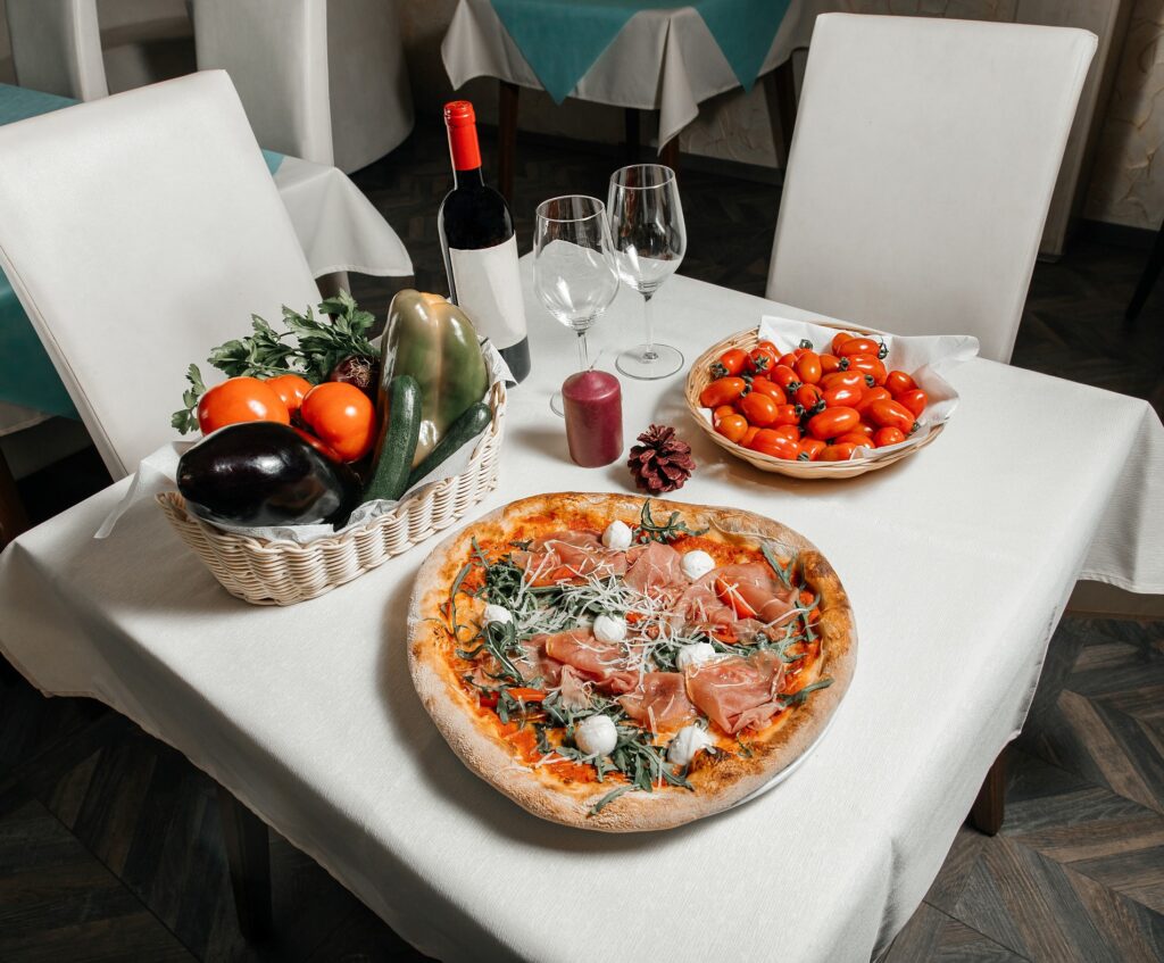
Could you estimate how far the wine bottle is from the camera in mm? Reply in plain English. Approximately 1303 millimetres.
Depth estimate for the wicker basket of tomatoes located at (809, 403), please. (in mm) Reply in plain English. Roughly 1263 millimetres from the viewpoint.
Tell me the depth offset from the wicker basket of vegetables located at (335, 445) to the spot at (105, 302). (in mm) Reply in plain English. Depth difference is 252 millimetres.
